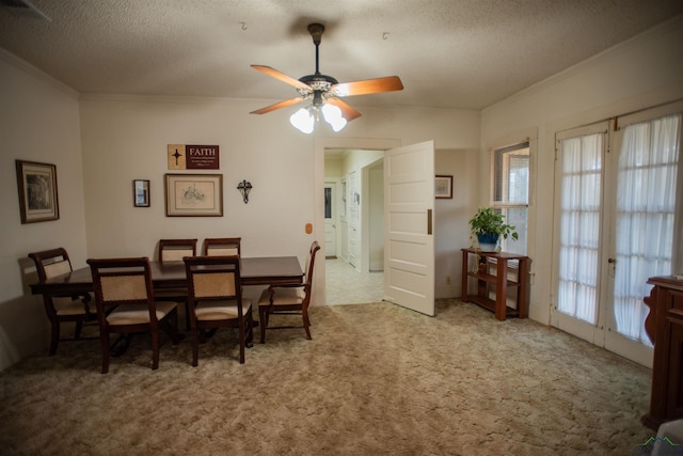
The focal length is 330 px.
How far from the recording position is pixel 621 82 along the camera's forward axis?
2730 millimetres

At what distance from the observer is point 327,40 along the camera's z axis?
259cm

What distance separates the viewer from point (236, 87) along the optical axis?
3.59 meters

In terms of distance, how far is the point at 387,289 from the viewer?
176 inches

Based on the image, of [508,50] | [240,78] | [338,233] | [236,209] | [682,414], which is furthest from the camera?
[338,233]

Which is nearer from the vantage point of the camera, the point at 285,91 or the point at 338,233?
the point at 285,91

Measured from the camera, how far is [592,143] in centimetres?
298

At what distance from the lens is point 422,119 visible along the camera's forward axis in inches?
174

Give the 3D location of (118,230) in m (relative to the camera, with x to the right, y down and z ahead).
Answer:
(-2.64, 0.03, 3.89)

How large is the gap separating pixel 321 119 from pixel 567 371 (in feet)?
11.7

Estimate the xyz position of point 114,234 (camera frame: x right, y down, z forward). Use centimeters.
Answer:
(-269, 8, 388)

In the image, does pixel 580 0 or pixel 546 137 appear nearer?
pixel 580 0

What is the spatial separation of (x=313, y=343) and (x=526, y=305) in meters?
2.52

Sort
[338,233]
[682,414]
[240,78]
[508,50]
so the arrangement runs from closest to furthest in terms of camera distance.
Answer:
[682,414], [508,50], [240,78], [338,233]

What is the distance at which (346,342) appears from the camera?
10.4 feet

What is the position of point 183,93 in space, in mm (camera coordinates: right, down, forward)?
(-1826, -1550, 3781)

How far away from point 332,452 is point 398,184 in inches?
122

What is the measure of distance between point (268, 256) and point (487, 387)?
2731 millimetres

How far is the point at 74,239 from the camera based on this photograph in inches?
143

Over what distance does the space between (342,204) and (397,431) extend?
642 cm

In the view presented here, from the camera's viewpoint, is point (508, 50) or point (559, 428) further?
point (508, 50)

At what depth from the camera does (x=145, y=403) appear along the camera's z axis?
2217mm

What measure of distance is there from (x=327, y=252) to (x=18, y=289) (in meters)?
5.84
